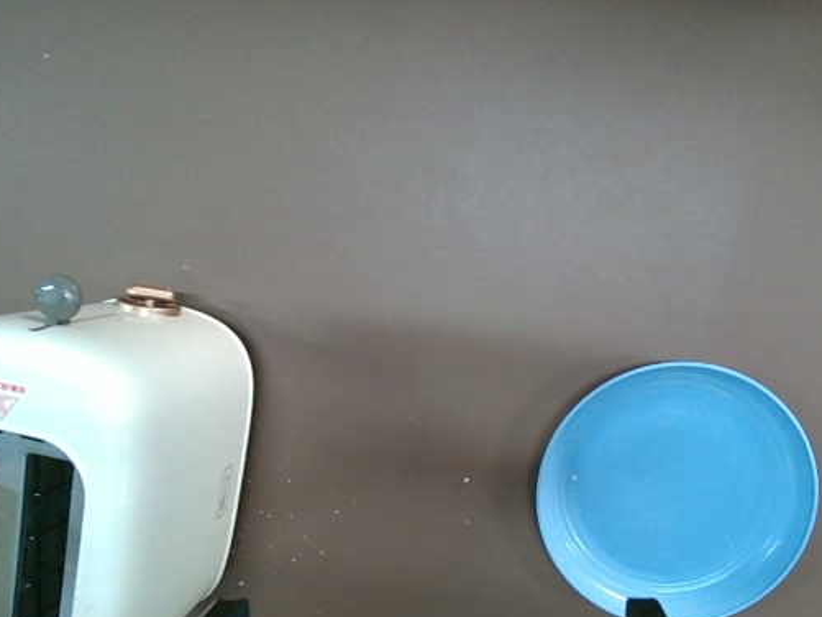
Question: If someone accidentally deleted half the image and the toaster survived, which half went, right or left?
Answer: right

Question: If the gripper sweeps from the far left of the camera view to the far right, does it pass the toaster after or before passing its current position?
Answer: before

